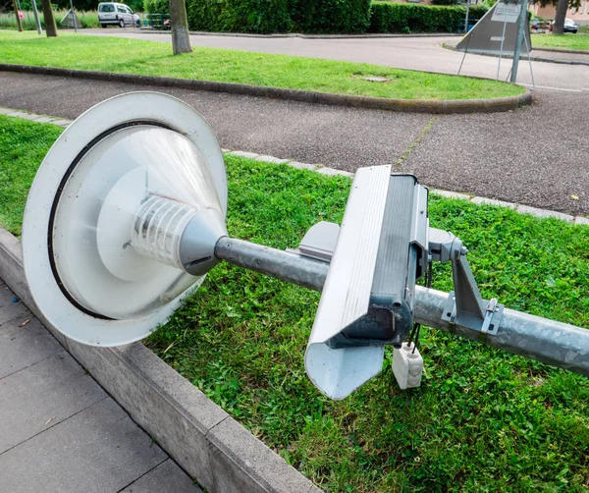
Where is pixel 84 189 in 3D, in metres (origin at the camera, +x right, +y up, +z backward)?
(-0.86, 0.24, -2.08)

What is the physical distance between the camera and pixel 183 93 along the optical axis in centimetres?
879

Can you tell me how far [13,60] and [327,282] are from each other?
14706 millimetres

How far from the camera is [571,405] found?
222cm

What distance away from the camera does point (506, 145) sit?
5.84 meters

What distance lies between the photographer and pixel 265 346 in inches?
107

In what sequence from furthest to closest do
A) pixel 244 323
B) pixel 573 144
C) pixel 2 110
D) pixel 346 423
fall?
pixel 2 110 > pixel 573 144 > pixel 244 323 > pixel 346 423

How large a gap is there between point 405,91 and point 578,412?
6.65 metres

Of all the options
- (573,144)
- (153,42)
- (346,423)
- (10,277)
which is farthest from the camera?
(153,42)

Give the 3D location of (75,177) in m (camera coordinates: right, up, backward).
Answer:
(-0.88, 0.28, -2.05)

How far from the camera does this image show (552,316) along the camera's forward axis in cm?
266

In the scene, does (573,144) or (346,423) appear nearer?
(346,423)

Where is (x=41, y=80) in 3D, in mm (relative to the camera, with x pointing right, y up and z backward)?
(-5371, 3535, -10812)

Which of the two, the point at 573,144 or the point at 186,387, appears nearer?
the point at 186,387

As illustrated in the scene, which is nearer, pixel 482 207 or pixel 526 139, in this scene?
pixel 482 207

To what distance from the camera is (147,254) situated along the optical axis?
7.13 feet

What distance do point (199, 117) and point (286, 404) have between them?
1472 millimetres

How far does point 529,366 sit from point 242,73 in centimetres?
861

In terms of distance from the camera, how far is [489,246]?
340cm

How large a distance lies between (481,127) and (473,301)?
227 inches

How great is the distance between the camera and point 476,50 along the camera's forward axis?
9844 millimetres

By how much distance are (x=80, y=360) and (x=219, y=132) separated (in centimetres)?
403

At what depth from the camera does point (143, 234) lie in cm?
212
